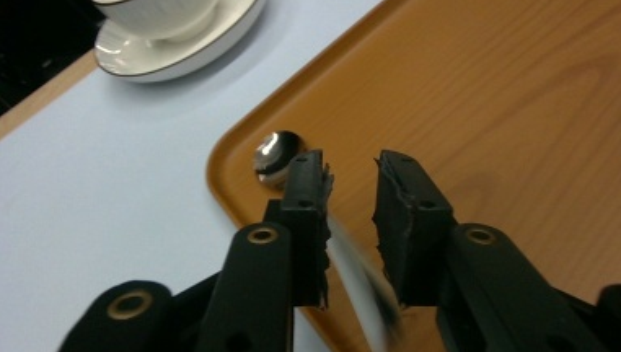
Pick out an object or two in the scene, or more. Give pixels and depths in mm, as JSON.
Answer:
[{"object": "spoon", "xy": [277, 154], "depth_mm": 215}]

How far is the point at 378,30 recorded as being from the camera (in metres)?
0.26

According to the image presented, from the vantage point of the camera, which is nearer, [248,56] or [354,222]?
[354,222]

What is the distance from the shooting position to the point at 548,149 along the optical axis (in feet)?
0.59

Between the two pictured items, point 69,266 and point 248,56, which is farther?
point 248,56

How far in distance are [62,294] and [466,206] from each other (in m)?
0.26

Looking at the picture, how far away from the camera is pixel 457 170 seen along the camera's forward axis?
19.0 cm

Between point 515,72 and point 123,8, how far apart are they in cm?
28.7

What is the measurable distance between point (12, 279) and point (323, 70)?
0.894 feet

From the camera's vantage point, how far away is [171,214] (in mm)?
243

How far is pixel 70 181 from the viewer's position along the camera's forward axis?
29.7 centimetres

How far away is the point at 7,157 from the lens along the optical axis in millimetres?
349

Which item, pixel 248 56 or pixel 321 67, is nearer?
pixel 321 67

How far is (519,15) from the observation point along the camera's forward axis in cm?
23.0

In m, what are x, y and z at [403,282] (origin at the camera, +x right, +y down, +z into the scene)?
(0.022, 0.025, 0.082)

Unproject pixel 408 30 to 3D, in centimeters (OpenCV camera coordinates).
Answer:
(7.2, -10.7, 25.6)

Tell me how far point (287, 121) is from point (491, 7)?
0.16 meters

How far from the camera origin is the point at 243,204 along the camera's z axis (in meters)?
0.22
